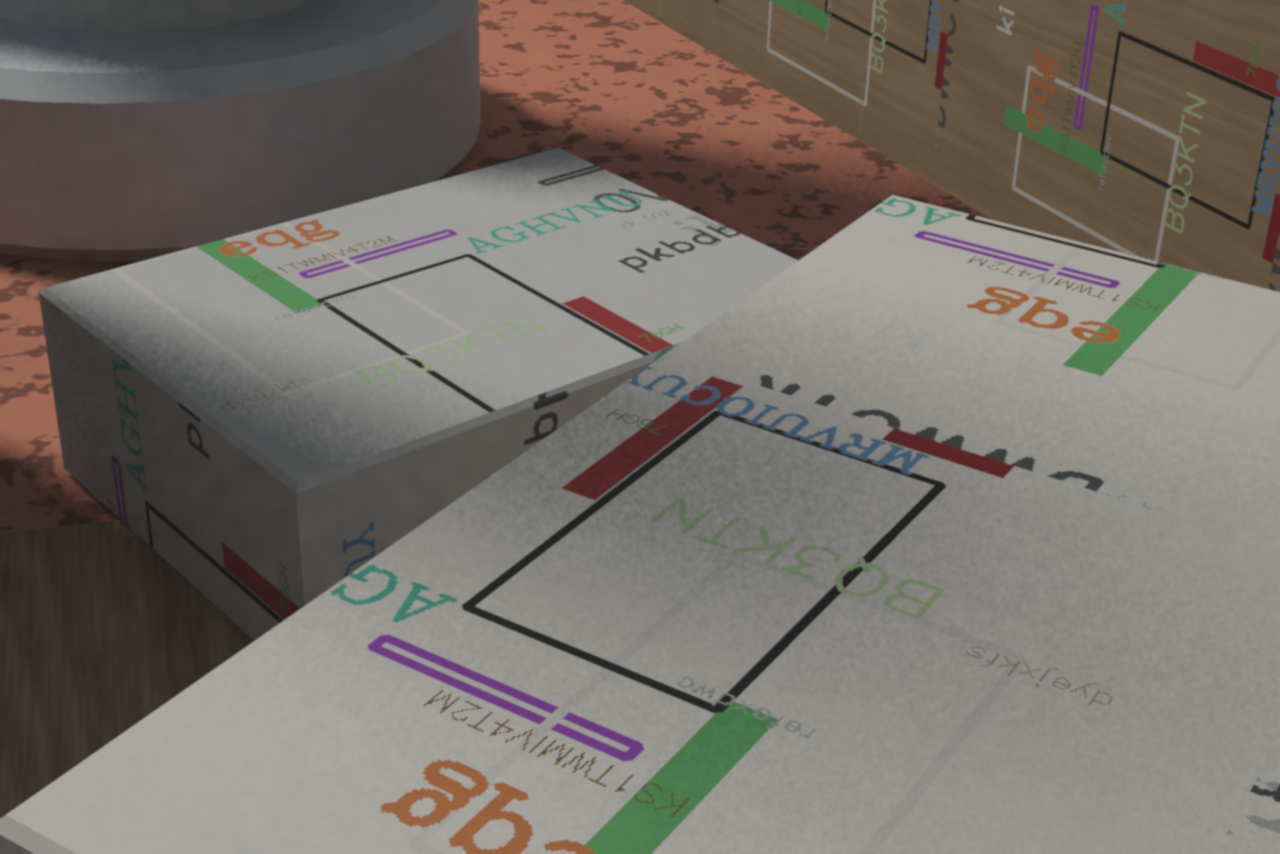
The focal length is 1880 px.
Input: depth of the box located at (x=369, y=363)
Tell me briefly.
Output: Measured from the camera, the box located at (x=369, y=363) is 23.9 cm away.
Input: Okay, point (x=255, y=615) versus point (x=1110, y=537): which one's closer to the camera? Tell me briefly.
Output: In the comparison between point (x=255, y=615) and point (x=1110, y=537), the closer to the camera is point (x=1110, y=537).
Input: depth of point (x=30, y=372)
Tell me briefly.
Output: Point (x=30, y=372) sits 29.8 cm from the camera.
Input: Would you say point (x=407, y=129) or point (x=117, y=504) is farther from the camera? Tell me briefly.
Output: Ranking point (x=407, y=129) and point (x=117, y=504) by depth, the farther comes out as point (x=407, y=129).
Input: In this image, is point (x=252, y=295) over 20 cm away from the camera? True or false?
Output: true
Input: From this vantage point, how far off is point (x=704, y=278)? Tell me briefly.
Output: Point (x=704, y=278) sits 26.4 cm from the camera.
Input: Any idea how far the box located at (x=369, y=363) is from point (x=117, y=504)? Tell me briefly.
Output: From the box located at (x=369, y=363) to point (x=117, y=504) it is 4.6 cm.
